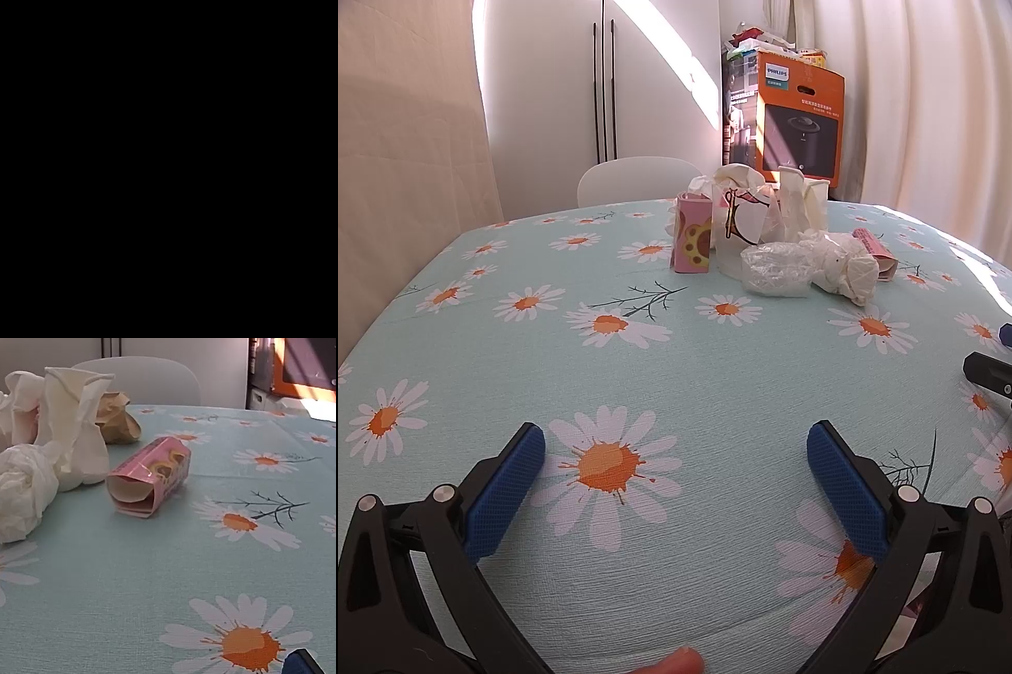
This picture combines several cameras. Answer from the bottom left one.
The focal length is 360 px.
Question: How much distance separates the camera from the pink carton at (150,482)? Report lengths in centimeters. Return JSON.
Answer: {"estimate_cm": 20.1}

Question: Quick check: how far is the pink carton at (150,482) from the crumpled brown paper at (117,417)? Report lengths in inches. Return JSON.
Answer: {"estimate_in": 5.8}

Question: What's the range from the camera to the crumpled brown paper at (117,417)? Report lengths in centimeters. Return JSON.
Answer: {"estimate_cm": 31.8}

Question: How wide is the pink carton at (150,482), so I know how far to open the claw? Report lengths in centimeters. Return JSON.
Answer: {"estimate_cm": 3.5}

